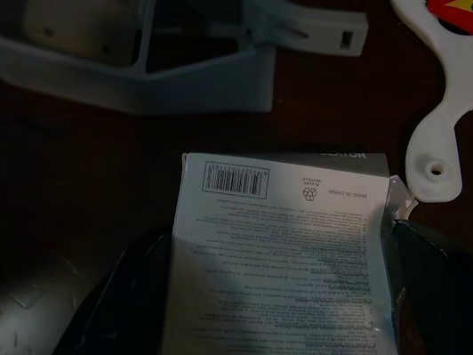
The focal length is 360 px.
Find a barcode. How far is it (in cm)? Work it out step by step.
Location: (247, 181)
Opposite edges: (205, 176), (266, 184)
Size in pixels = sqrt((266 - 205)**2 + (184 - 176)**2) = 62 px
Physical size ~ 1.8 cm
Distance = focal length * physical size / size in pixels = 360 * 1.8 / 62 = 10.5 cm
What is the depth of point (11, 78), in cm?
12.5
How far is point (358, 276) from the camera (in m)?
0.10
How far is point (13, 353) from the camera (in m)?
0.11
